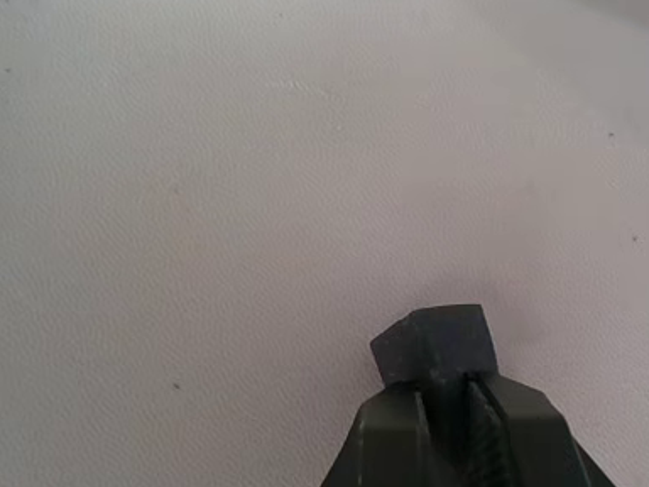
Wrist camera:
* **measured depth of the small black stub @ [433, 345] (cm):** 9
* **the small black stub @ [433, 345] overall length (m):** 0.02
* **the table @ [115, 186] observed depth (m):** 0.11
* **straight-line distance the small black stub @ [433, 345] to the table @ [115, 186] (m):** 0.06
